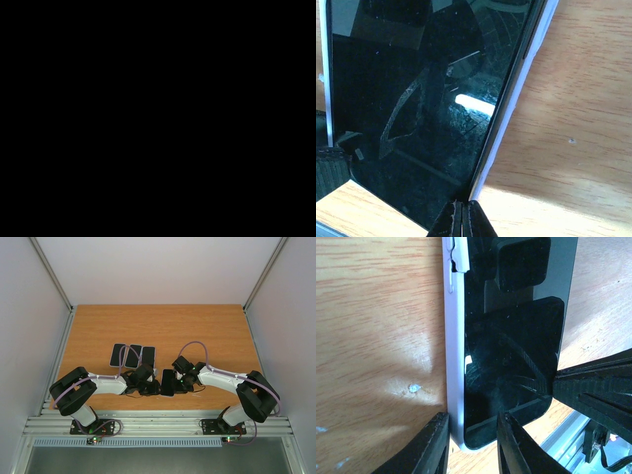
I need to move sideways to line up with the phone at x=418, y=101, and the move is 1.6 cm to the left.
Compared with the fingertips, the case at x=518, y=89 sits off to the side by 1.8 cm to the right.
